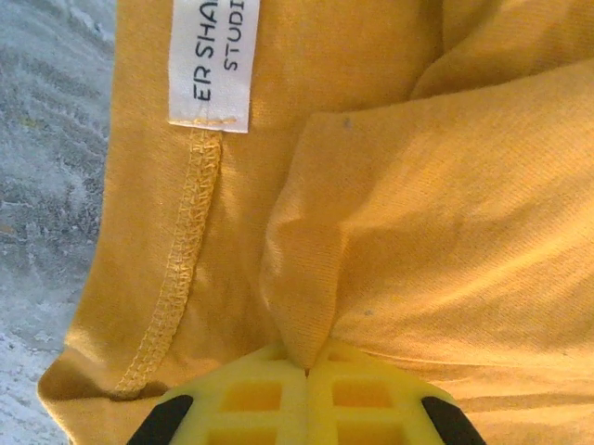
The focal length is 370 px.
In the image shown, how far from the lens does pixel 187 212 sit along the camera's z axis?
0.283ft

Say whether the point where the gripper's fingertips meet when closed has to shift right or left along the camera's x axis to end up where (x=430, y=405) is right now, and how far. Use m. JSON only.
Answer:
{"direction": "right", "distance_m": 0.020}

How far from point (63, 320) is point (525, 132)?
4.70 inches

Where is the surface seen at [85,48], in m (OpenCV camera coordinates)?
(-0.046, -0.037, 0.077)

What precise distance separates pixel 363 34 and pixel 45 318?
4.25 inches

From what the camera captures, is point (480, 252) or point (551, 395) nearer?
point (480, 252)

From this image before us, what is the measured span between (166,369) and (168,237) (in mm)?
37

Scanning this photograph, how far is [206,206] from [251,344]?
0.038 metres

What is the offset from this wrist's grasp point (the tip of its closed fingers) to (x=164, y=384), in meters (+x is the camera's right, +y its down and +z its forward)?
(-0.038, 0.009, 0.005)

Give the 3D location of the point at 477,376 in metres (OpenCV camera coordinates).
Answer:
(0.048, 0.042, 0.098)

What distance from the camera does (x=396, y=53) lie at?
0.256 feet

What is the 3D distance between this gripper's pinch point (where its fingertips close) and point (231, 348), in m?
0.020

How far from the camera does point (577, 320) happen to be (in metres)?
0.083

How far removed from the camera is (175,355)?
9.7cm

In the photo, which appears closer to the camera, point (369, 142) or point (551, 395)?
point (369, 142)

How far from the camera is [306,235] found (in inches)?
3.08

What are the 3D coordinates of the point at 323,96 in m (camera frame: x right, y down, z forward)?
(0.005, -0.028, 0.080)

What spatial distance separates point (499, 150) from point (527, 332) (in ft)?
0.148

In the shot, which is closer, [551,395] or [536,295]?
[536,295]

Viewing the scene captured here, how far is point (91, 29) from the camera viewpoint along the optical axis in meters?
0.075

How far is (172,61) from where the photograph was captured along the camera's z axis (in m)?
0.076

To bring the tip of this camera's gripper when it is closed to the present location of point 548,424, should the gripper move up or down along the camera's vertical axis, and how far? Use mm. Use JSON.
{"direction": "down", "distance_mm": 25}

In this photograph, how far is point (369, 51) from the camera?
3.06 inches

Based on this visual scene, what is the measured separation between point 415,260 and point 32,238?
94 millimetres

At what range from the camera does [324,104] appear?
8.1 centimetres
